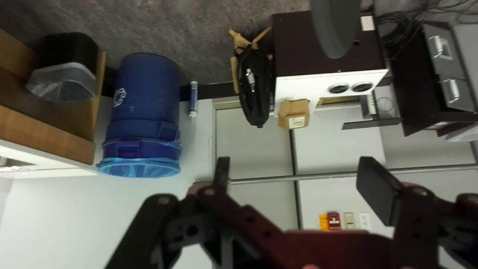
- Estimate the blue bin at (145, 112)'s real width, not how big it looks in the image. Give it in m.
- 0.52 m
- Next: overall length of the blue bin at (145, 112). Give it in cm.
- 103 cm
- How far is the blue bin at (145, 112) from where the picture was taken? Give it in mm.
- 2129 mm
